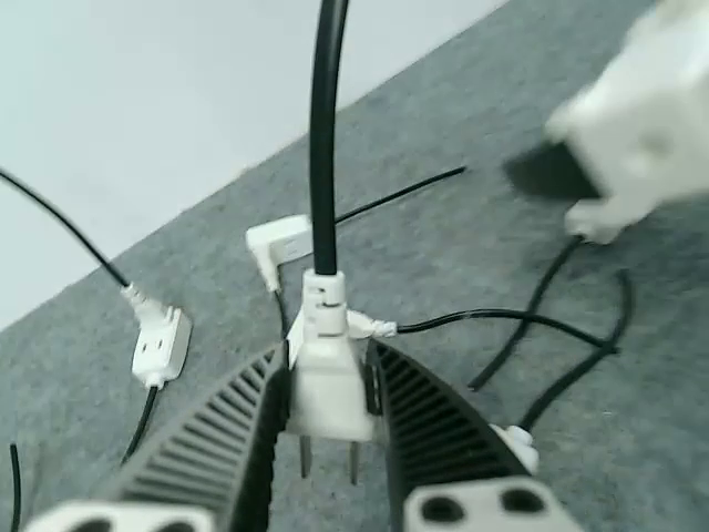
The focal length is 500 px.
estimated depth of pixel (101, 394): 34.4 cm
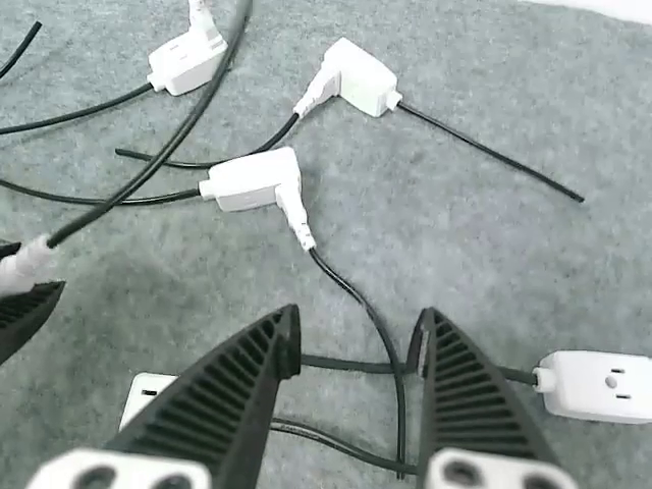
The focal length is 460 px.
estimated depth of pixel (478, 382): 10.6 cm
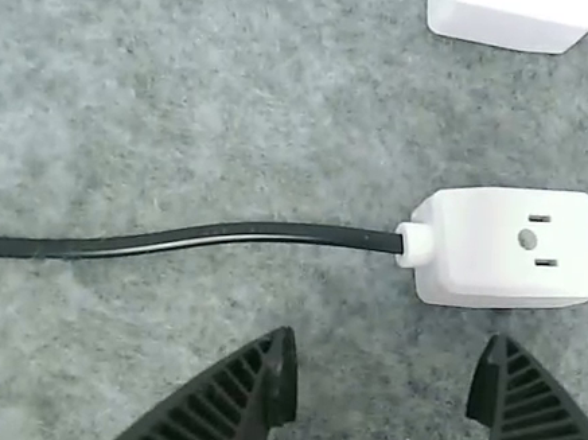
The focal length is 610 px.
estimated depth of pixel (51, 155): 16.1 cm
